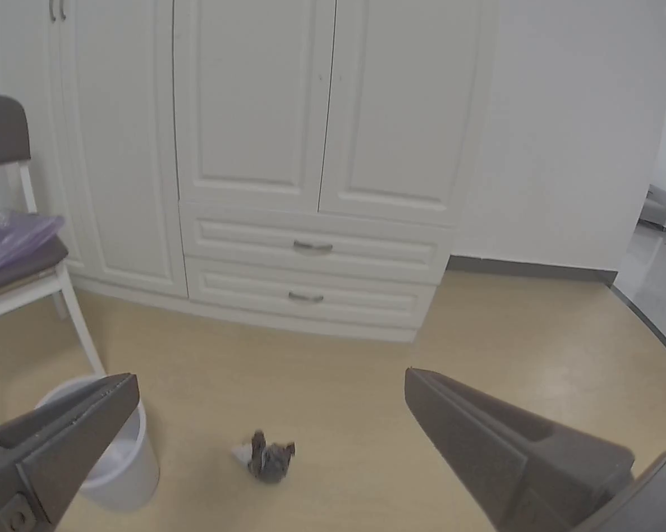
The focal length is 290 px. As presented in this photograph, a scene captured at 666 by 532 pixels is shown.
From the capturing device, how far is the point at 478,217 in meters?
1.41

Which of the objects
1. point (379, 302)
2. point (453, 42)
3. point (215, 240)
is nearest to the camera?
point (453, 42)

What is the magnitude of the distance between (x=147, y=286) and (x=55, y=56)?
0.83 m

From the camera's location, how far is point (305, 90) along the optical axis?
0.61m

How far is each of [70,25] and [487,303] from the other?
189.9 centimetres

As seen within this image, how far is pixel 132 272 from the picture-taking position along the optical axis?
2.833 ft

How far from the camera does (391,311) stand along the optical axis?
95.7 cm

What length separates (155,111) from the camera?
59.8cm

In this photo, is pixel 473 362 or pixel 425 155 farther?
pixel 473 362

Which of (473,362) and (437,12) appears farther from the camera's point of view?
(473,362)

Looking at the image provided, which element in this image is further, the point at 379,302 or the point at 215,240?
the point at 379,302

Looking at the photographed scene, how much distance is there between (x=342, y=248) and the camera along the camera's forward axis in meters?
0.83

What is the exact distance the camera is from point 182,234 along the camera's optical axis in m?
0.79

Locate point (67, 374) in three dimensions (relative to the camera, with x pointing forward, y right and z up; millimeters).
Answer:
(619, -764, -358)

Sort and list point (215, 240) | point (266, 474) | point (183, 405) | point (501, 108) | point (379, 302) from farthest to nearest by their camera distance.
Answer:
1. point (501, 108)
2. point (379, 302)
3. point (215, 240)
4. point (183, 405)
5. point (266, 474)

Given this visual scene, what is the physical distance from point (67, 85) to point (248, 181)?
2.132ft

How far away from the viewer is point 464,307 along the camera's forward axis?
128.9 cm

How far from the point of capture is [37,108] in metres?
0.53

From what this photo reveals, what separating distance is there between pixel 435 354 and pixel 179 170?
3.349 feet

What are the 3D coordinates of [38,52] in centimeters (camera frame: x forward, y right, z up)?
(43.6, -86.3, 64.3)

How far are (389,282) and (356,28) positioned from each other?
688mm

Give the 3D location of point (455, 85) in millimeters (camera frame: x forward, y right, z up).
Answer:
(618, 315, 419)

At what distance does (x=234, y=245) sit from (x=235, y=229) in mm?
52
